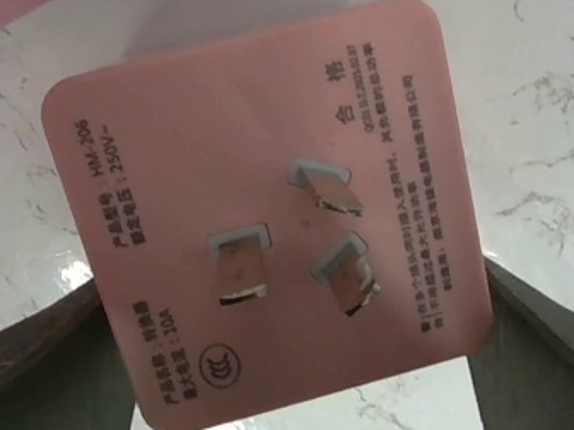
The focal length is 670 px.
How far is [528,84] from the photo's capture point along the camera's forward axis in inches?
6.18

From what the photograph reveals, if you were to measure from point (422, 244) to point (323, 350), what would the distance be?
0.024m

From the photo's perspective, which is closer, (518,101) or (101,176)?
(101,176)

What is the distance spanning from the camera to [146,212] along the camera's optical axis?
0.337 ft

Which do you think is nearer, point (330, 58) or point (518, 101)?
point (330, 58)

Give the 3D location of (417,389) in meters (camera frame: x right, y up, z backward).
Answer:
(0.035, -0.047, -0.180)

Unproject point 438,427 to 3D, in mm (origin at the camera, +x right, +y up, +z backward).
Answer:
(41, -58, -183)

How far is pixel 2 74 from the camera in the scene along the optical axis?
0.152 metres

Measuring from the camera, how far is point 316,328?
110 millimetres

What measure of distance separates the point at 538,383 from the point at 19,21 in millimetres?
129

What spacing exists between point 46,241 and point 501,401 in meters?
0.110

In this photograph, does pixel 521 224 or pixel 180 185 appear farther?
pixel 521 224

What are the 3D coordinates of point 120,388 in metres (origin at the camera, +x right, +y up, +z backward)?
(-0.031, -0.032, -0.127)

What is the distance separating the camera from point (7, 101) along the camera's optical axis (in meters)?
0.154

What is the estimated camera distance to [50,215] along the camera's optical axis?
0.532 ft

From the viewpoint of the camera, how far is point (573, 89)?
0.158 meters

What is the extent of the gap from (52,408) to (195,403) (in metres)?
0.025

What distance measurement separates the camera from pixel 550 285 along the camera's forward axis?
0.173m

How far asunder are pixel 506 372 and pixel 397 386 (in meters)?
0.066

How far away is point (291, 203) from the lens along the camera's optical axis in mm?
104

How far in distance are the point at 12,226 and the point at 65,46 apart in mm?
45
